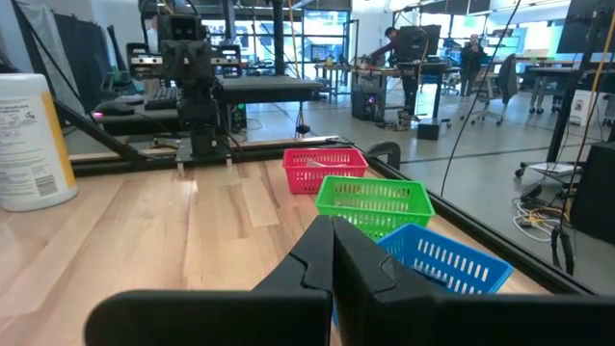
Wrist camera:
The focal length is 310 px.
Between point [113, 234] and point [481, 204], what's closest to the camera?
Point [113, 234]

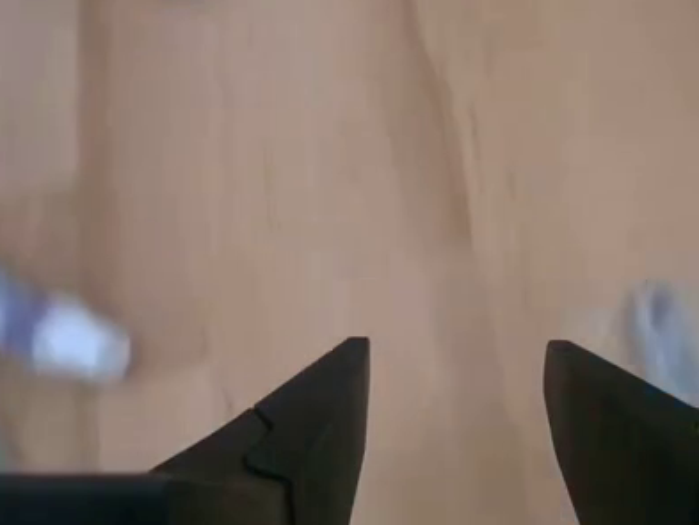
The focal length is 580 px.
Between point [527, 166] and point [331, 374], what's closest to the camera?
Point [331, 374]

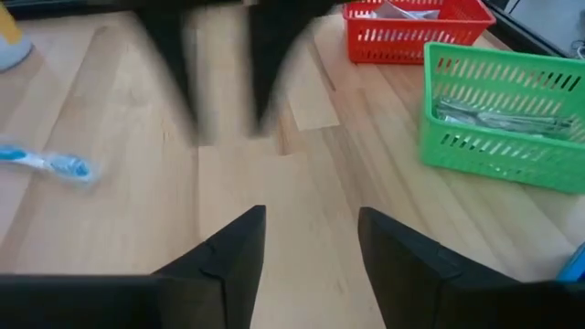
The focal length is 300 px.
Between point [581, 155] and point [207, 54], what's closest to the camera?
Point [581, 155]

